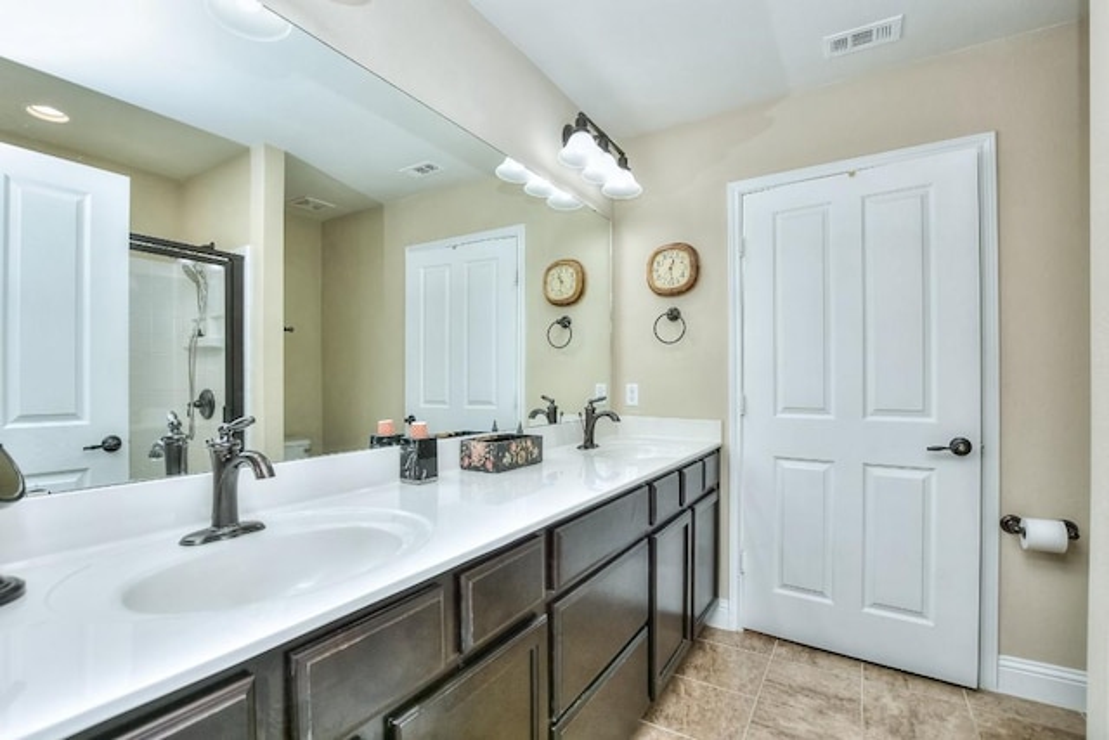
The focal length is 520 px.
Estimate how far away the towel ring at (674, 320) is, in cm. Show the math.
Opposite edges: (670, 307), (670, 345)
Physical size ≈ 18.7 cm
Apparent size = 345 - 307 = 38 px
Distance from the camera = focal length · physical size / apparent size = 520 · 18.7 / 38 = 255.9 cm
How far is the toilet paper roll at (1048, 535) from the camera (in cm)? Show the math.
Opposite edges: (1019, 536), (1070, 536)
Physical size ≈ 17.6 cm
Apparent size = 1070 - 1019 = 51 px
Distance from the camera = focal length · physical size / apparent size = 520 · 17.6 / 51 = 179.5 cm
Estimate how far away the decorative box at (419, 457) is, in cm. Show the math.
Opposite edges: (419, 438), (419, 482)
Physical size ≈ 13.0 cm
Apparent size = 482 - 438 = 44 px
Distance from the camera = focal length · physical size / apparent size = 520 · 13.0 / 44 = 153.6 cm
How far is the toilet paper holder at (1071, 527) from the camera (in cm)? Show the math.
Opposite edges: (999, 523), (1079, 530)
Physical size ≈ 28.9 cm
Apparent size = √((1079 - 999)² + (530 - 523)²) = 80 px
Distance from the camera = focal length · physical size / apparent size = 520 · 28.9 / 80 = 187.8 cm
